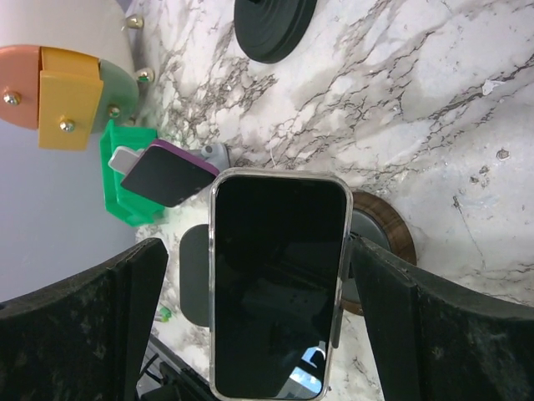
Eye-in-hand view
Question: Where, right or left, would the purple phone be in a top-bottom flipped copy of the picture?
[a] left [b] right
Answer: a

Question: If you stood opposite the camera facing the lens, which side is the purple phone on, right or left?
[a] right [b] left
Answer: a

